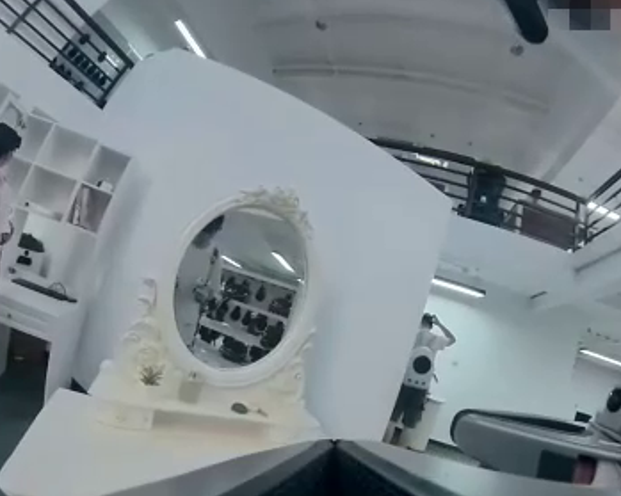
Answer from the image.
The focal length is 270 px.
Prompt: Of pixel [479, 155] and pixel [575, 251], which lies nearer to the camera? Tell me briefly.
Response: pixel [575, 251]

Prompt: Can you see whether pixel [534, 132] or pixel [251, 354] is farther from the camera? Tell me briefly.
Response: Farther: pixel [534, 132]

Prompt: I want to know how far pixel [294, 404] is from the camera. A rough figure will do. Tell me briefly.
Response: Looks like 3 ft.

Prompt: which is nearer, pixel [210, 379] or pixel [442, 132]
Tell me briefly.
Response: It looks like pixel [210, 379] is nearer.

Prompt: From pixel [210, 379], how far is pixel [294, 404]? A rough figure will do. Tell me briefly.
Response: roughly 1 ft

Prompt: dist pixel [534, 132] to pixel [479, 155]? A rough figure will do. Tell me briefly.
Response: About 4 ft apart.

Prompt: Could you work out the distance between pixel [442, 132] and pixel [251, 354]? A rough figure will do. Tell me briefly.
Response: Approximately 19 ft.

